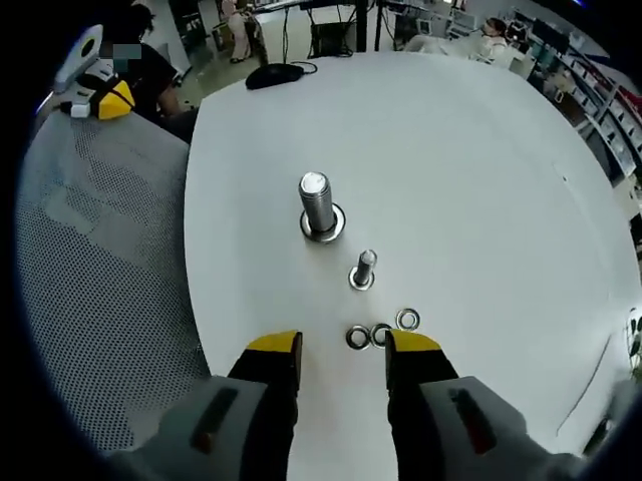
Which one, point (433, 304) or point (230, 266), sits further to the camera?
point (230, 266)

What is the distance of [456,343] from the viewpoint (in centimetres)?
14.1

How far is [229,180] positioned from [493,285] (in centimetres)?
30.1

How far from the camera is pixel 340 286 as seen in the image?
0.167 meters

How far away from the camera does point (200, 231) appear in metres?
0.194

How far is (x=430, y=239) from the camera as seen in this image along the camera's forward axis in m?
0.178

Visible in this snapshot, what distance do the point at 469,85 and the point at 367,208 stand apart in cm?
43.9

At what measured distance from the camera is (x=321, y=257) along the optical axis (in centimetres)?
17.8

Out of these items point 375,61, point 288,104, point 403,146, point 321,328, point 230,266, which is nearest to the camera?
point 321,328

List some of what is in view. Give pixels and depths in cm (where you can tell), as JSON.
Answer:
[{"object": "larger threaded steel stud", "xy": [319, 205], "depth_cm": 13.4}, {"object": "small upright bolt", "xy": [362, 271]}, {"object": "black computer mouse", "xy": [269, 73], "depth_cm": 28.6}, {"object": "white round-edged desk", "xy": [451, 150], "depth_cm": 22.0}]

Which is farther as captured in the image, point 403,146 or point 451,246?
point 403,146

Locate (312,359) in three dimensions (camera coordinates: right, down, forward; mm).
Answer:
(-16, 93, 146)

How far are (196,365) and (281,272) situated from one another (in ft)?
0.469

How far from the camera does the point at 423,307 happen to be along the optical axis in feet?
0.512

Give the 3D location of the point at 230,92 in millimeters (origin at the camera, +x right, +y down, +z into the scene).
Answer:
(-214, -305, 321)

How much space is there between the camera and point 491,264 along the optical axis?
0.539 feet

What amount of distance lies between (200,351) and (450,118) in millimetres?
443

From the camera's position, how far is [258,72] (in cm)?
28.8
